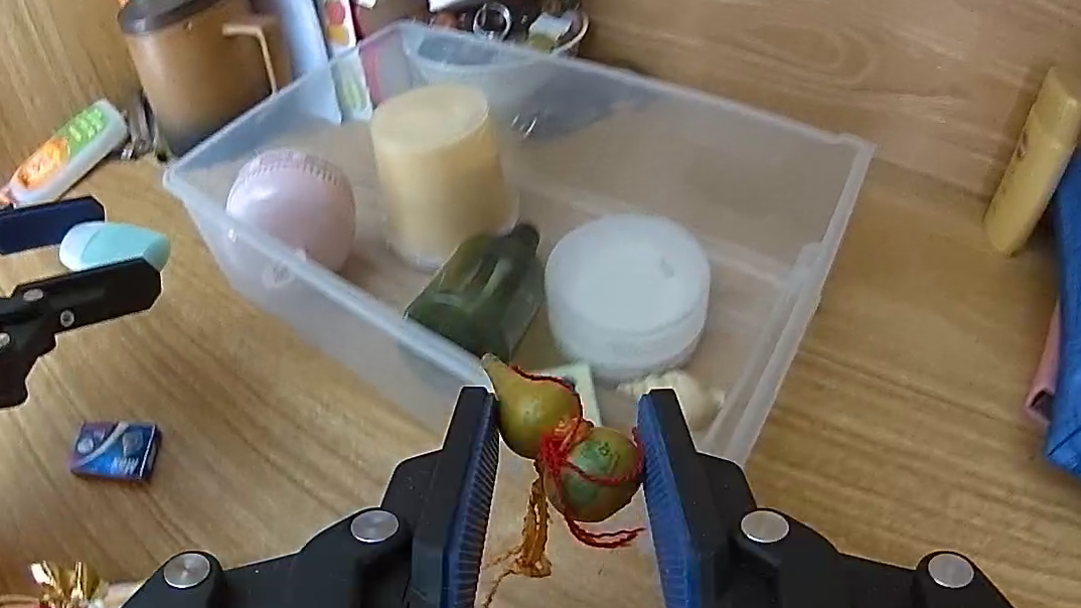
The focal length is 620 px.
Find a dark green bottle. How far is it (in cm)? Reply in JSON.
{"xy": [484, 298], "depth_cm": 21.4}
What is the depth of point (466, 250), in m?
0.234
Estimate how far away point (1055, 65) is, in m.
0.241
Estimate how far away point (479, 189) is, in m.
0.268
